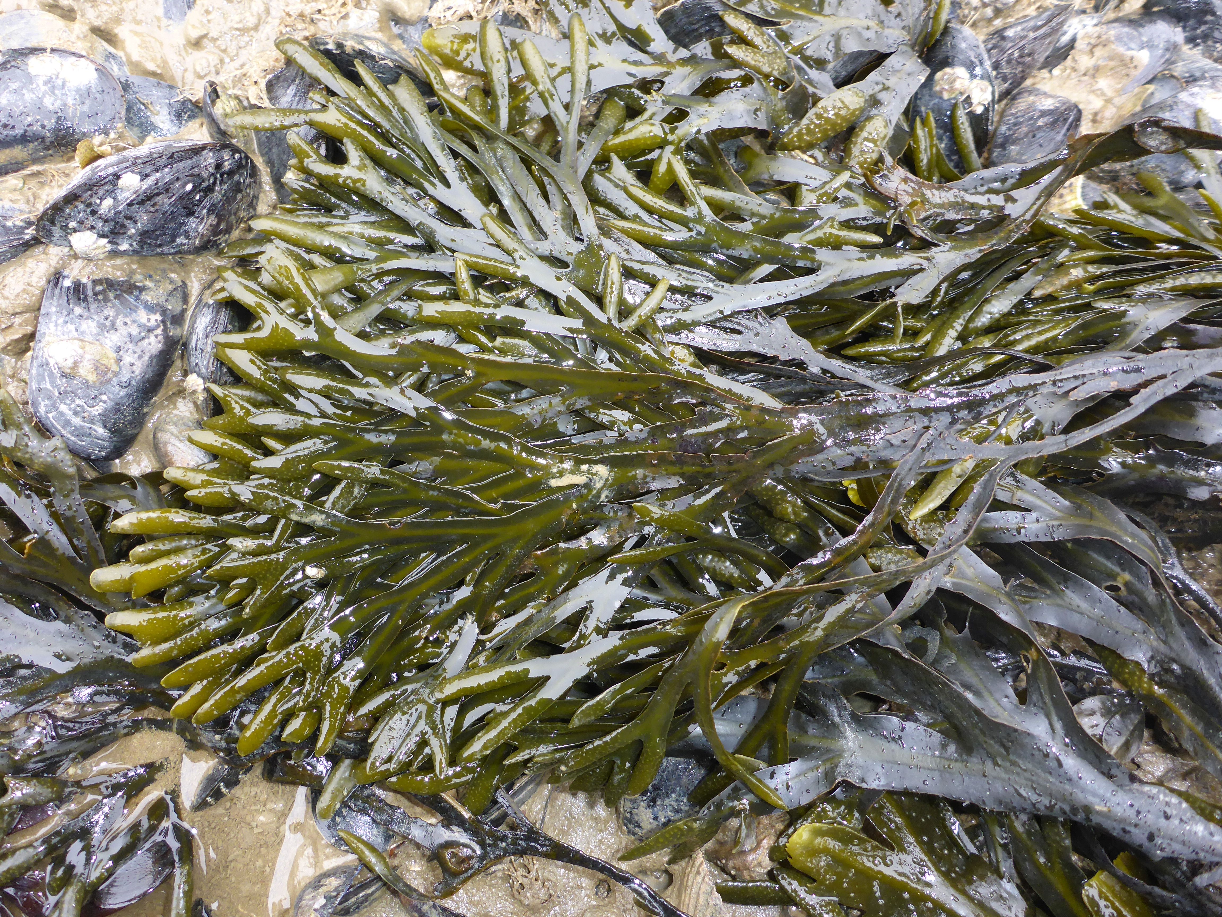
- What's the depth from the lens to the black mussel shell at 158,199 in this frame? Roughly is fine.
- 21 cm
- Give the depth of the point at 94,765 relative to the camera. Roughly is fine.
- 21 cm
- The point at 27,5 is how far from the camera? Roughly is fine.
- 22 cm
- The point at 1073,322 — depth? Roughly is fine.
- 21 cm
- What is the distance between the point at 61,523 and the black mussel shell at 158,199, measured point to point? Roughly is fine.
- 9 cm
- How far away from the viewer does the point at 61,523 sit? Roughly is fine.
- 20 cm
